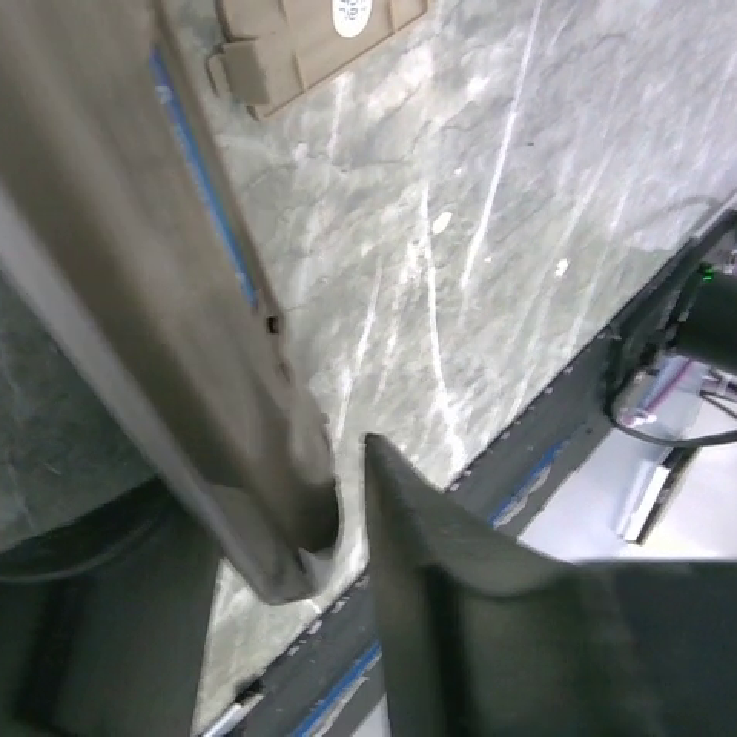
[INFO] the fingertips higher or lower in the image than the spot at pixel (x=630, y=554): higher
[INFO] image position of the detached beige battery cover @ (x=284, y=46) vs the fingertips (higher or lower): higher
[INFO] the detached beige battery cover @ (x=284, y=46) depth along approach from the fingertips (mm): 43
